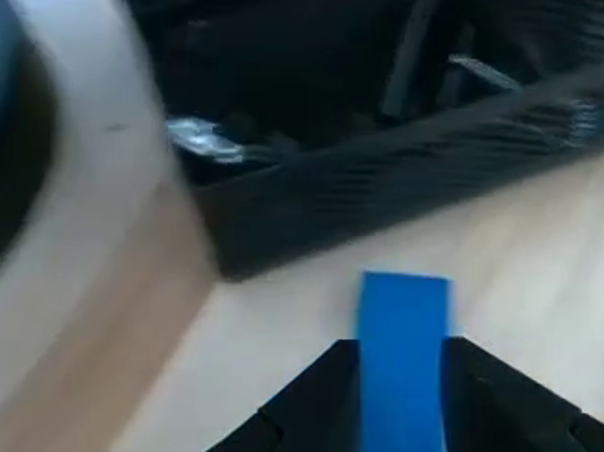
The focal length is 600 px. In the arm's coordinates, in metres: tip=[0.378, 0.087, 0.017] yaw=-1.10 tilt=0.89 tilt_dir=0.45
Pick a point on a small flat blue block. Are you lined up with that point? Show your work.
Small flat blue block: at (403, 386)
Where the gripper would land if lowered vertically: (398, 398)
Error right in the image ≈ 0.001 m
Error up in the image ≈ 0.002 m
Image right, in the arm's axes = (cos(yaw), sin(yaw)) = (cos(-1.10), sin(-1.10)) = (0.454, -0.891)
Image up, in the arm's axes = (-sin(yaw), cos(yaw)) = (0.891, 0.454)
Move = error right × image right + error up × image up = 0.001 × (0.454, -0.891) + 0.002 × (0.891, 0.454) = (0.002, 0.000) m
Target = tip + move = (0.378, 0.087) + (0.002, 0.000) = (0.380, 0.087) m
Length of the move = √(0.002² + 0.000²) = 0.002 m
Lined up (within 0.02 m)? 0.002 < 0.02, so yes
